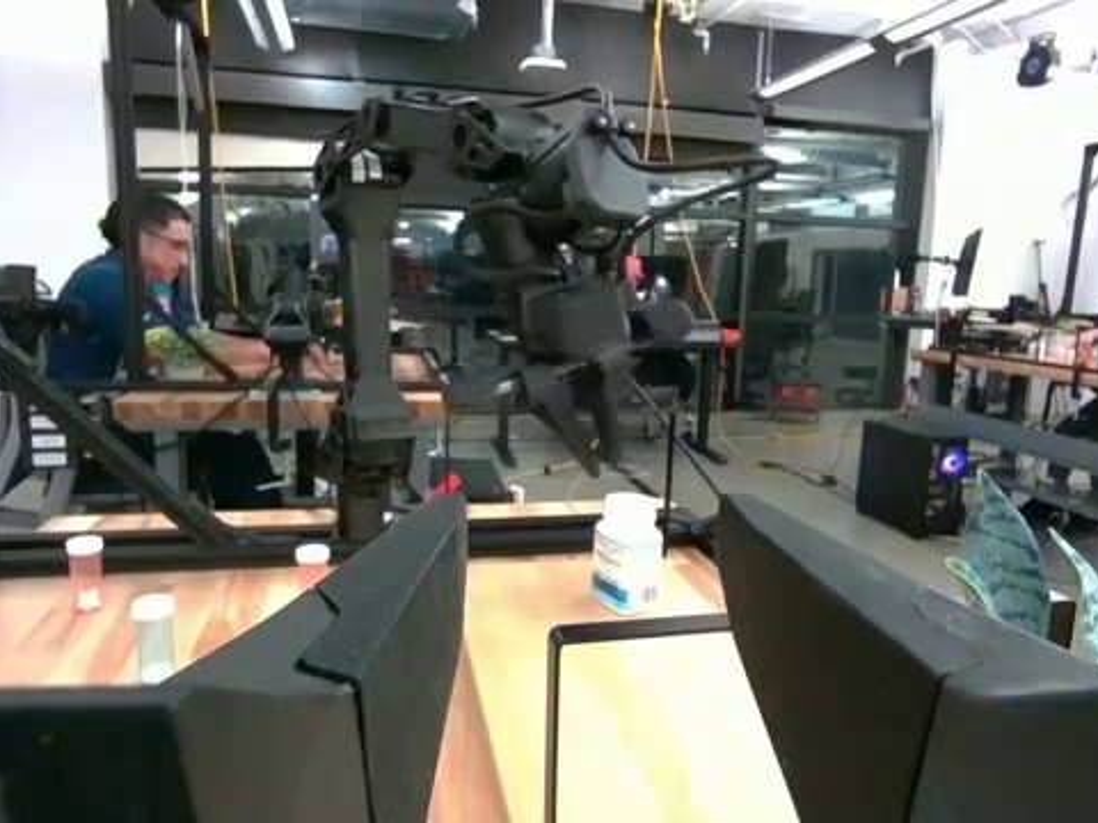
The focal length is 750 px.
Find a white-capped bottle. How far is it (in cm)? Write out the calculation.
Pixel: (627, 536)
Edge pixels: (596, 550), (662, 556)
Size in the image = √((662 − 596)² + (556 − 550)²) = 66 px
Real size ≈ 5.1 cm
Depth = focal length × real size ÷ size in the image = 750 × 5.1 ÷ 66 = 58.0 cm
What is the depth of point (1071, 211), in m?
4.271
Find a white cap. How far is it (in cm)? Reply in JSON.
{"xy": [83, 545], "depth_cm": 65.8}
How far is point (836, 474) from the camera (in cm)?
427.0
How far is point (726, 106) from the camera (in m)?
4.810
